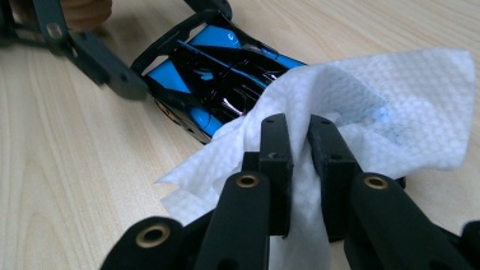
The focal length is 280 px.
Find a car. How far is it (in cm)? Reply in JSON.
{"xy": [217, 70], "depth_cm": 15.2}
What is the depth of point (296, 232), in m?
0.077
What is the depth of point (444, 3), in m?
0.195
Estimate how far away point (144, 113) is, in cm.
17.6
